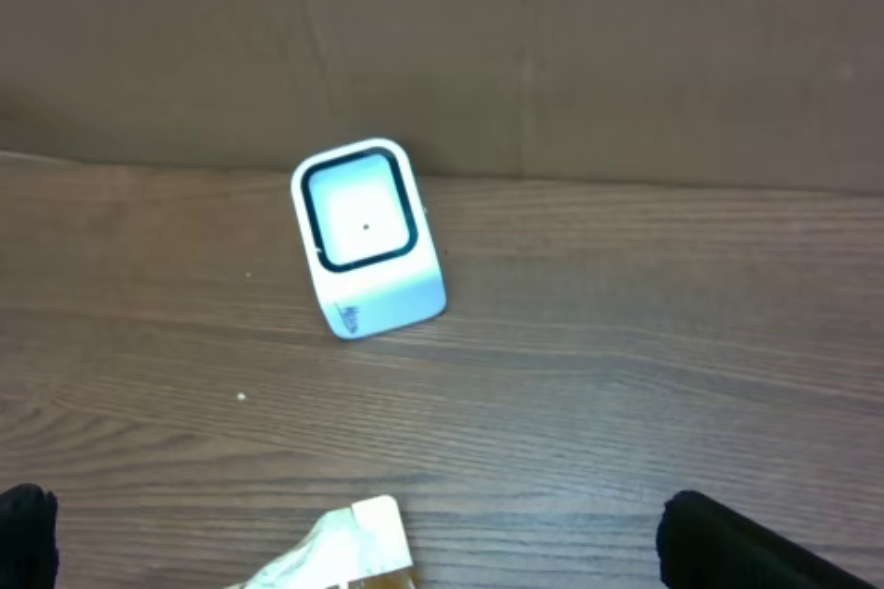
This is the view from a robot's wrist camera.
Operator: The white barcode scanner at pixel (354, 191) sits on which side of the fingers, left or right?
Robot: left
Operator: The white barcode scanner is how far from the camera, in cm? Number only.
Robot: 43.2
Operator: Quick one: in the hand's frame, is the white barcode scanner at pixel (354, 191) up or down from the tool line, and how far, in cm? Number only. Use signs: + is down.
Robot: 3.8
